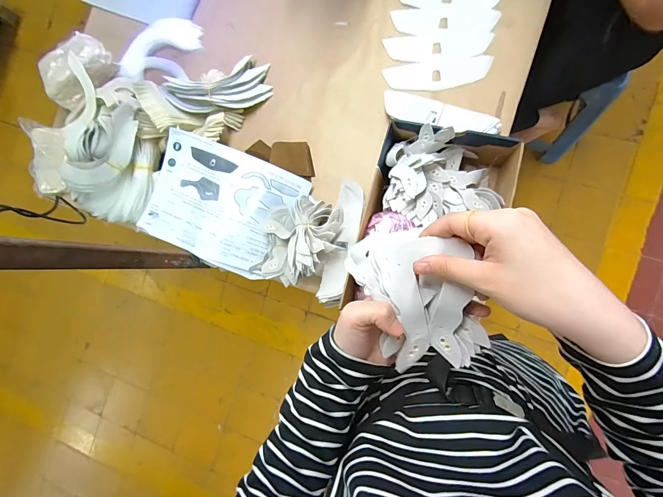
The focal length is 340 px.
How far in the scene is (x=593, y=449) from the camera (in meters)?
0.35

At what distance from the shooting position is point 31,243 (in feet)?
1.19

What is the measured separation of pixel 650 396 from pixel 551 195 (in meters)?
1.30

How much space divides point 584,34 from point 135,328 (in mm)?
1791

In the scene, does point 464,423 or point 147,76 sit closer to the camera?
point 464,423

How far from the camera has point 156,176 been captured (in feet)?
2.22

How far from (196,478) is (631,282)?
1.81 metres

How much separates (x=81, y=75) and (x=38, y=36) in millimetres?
1339

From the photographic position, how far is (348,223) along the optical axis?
60.9 centimetres

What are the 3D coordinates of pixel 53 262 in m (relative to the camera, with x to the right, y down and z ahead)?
(-0.320, 0.016, 0.394)

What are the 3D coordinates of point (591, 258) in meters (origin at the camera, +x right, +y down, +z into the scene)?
(0.973, 0.036, 1.280)

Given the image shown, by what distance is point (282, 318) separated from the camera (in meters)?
1.40

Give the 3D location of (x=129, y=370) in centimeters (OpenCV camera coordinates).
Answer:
(-88.1, 53.3, 148.9)

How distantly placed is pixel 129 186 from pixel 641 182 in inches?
62.63

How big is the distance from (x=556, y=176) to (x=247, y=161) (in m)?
1.19

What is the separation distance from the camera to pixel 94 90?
73.1 centimetres

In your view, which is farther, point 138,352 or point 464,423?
point 138,352

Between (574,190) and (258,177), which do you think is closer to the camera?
(258,177)

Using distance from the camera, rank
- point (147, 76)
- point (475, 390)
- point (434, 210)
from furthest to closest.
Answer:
point (147, 76), point (434, 210), point (475, 390)

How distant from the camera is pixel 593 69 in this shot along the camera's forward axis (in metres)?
0.76

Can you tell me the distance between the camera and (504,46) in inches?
24.64

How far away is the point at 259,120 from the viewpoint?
71.5 cm

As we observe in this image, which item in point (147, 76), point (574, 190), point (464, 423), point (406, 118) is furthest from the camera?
point (574, 190)
